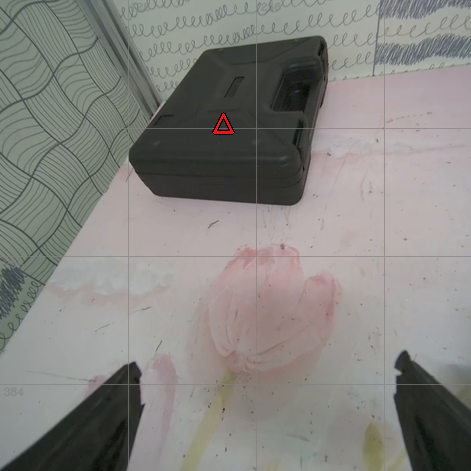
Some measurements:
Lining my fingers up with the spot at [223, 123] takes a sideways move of 47 mm to the left.
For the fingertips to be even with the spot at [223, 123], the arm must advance 225 mm.
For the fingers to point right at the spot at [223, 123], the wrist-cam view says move up.
